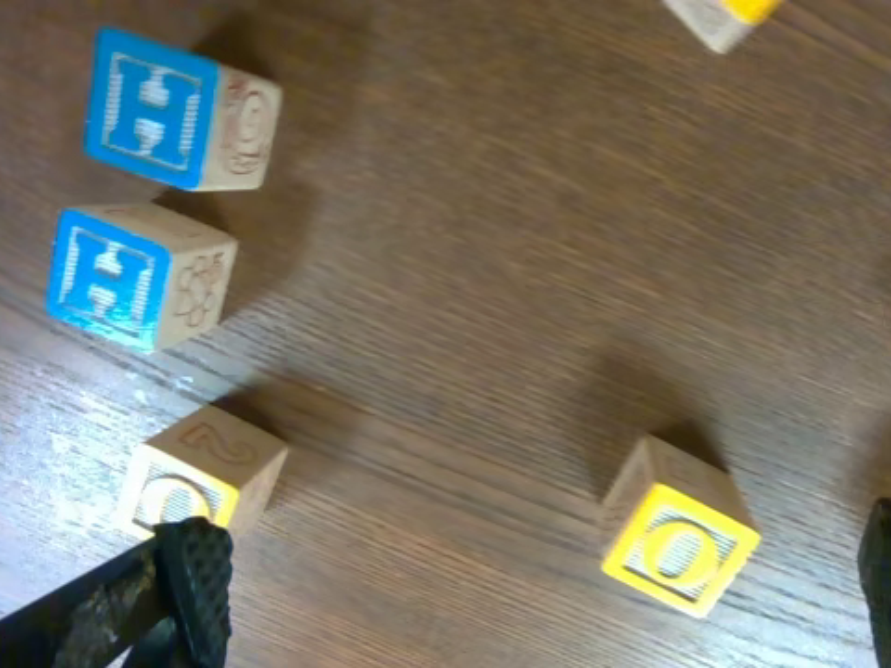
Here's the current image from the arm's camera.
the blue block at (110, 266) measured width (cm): 3.0
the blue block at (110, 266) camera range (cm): 15.1
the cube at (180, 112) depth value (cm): 14.0
